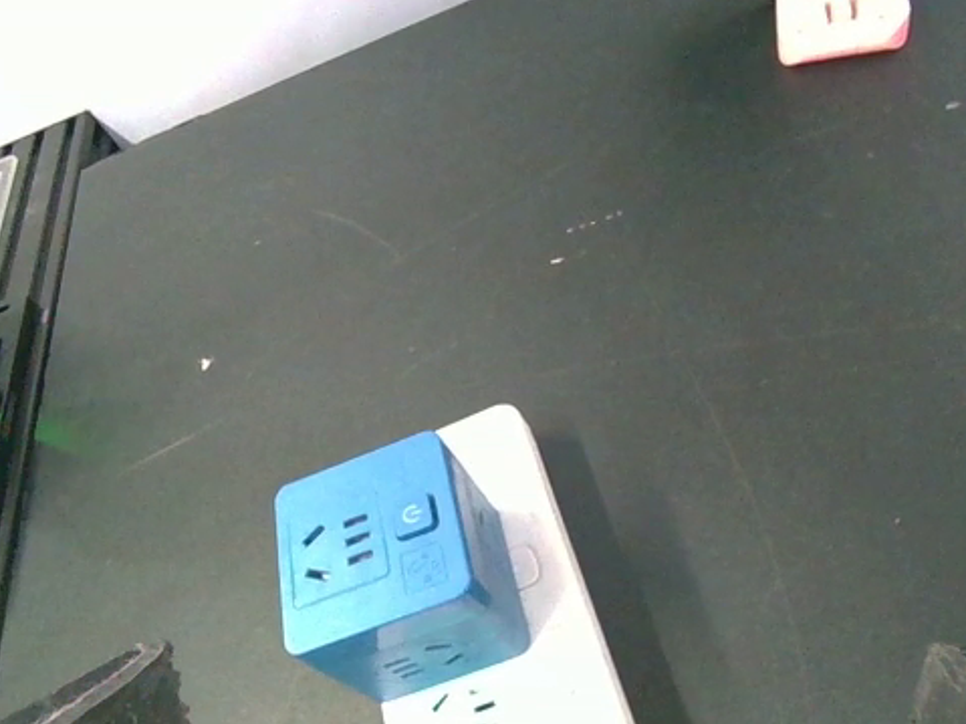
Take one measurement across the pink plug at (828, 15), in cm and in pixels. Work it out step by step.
True size ≈ 6.4 cm
Opposite edges: (778, 23), (908, 4)
Size in the image = √((908 - 778)² + (23 - 4)²) = 131 px
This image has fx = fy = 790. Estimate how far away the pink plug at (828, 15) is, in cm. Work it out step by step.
Depth = focal length · true size / size in the image = 790 · 6.4 / 131 = 38.6 cm
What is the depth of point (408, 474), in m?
0.24
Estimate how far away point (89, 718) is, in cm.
7.6
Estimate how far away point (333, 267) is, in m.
0.45
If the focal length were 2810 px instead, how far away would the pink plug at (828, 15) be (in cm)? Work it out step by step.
Depth = focal length · true size / size in the image = 2810 · 6.4 / 131 = 137.3 cm
